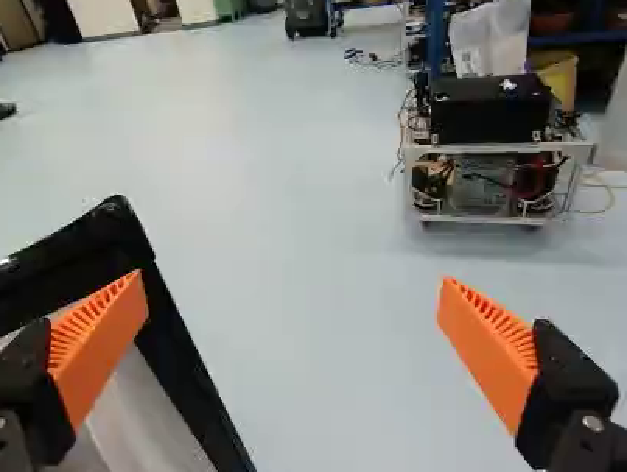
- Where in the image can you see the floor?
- x=297, y=201
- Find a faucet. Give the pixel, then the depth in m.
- not visible
